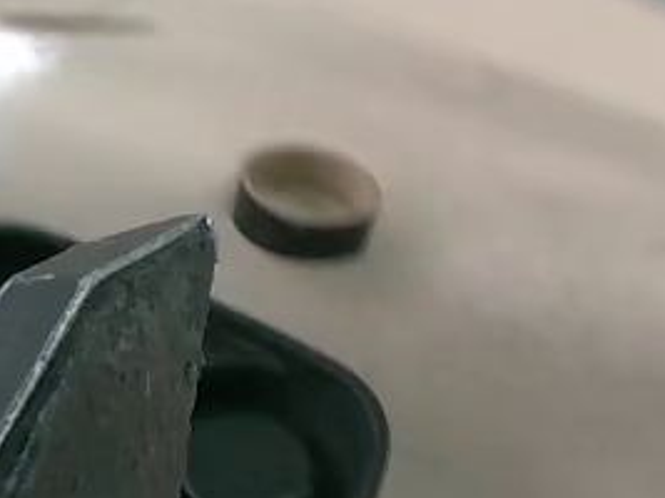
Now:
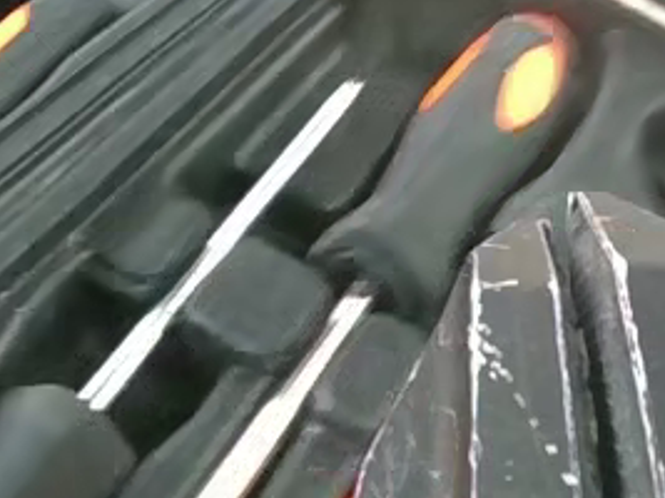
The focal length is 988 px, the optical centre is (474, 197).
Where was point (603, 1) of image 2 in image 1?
hidden
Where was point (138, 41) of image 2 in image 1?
out of view
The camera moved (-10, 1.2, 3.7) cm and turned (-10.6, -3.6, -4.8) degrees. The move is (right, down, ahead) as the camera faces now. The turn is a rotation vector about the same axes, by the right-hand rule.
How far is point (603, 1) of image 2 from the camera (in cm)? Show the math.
Same point in image 1: hidden, so can't triangulate
Depth ≈ 22.9 cm
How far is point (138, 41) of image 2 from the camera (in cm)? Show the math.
Same point in image 1: out of view, so can't triangulate
Depth ≈ 16.8 cm
